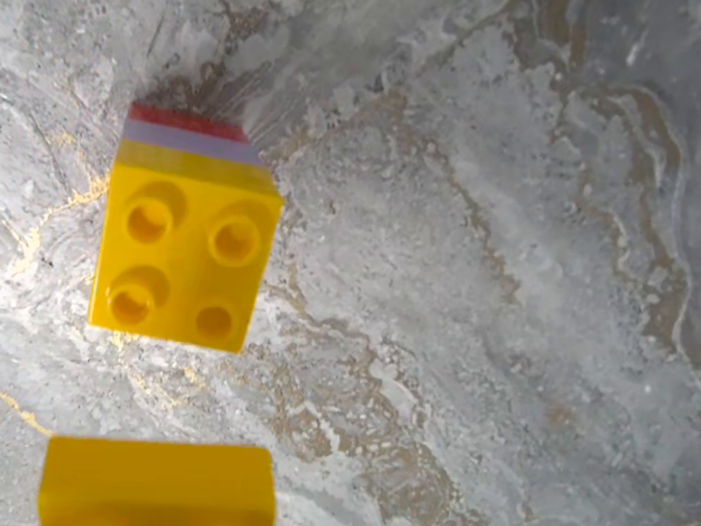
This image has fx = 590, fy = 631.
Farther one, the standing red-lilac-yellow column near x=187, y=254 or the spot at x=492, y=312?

Farther: the spot at x=492, y=312

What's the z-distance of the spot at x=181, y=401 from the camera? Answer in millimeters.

Its depth is about 186 mm.

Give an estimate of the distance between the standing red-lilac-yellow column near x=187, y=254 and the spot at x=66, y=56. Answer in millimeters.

About 73 mm, straight-line.

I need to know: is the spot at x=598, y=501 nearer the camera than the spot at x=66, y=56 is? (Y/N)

N

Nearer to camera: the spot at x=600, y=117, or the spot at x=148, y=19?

The closer one is the spot at x=148, y=19.

